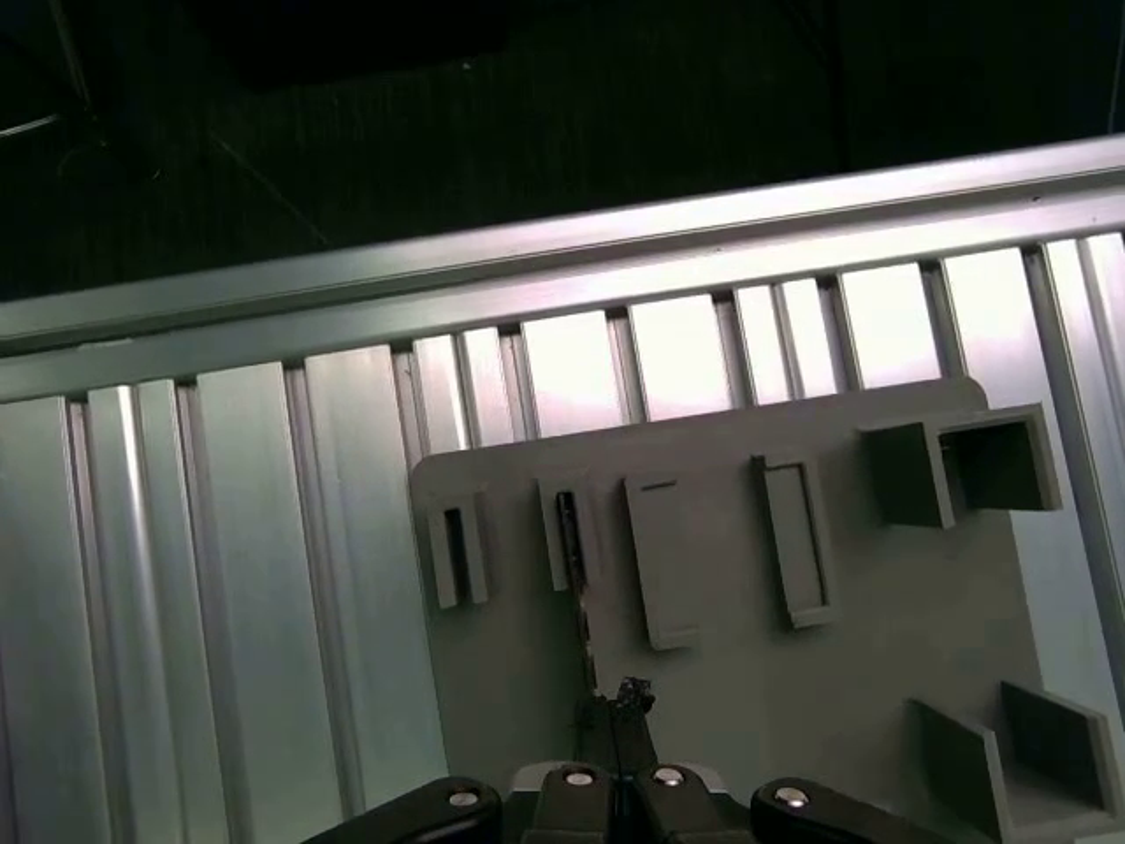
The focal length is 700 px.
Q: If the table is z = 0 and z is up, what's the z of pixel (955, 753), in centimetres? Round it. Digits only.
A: 3
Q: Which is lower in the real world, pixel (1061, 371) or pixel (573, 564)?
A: pixel (1061, 371)
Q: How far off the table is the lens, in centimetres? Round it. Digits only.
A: 25
